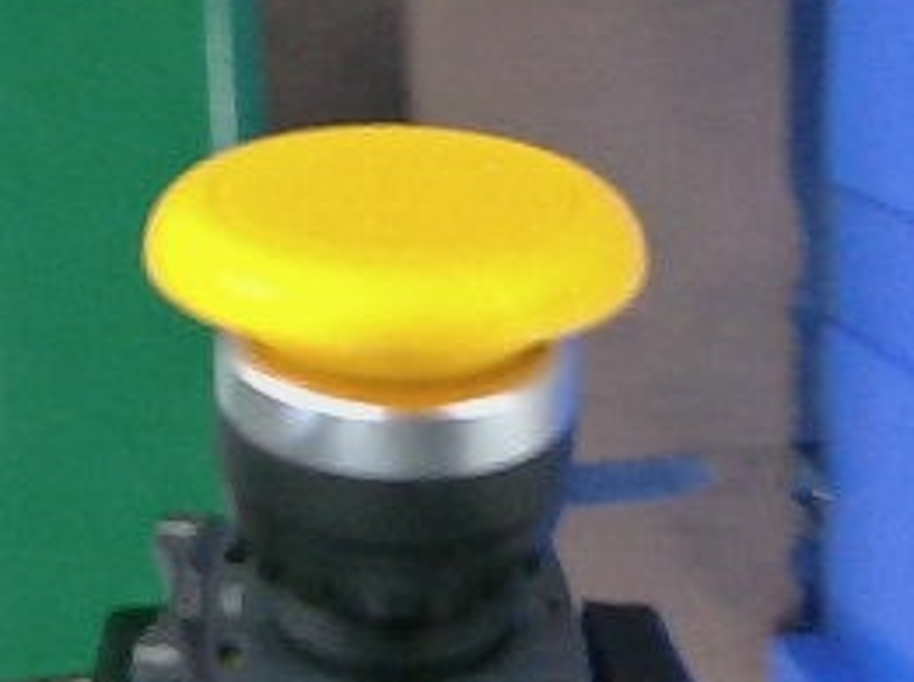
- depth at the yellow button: 13.1 centimeters
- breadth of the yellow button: 4.2 centimeters
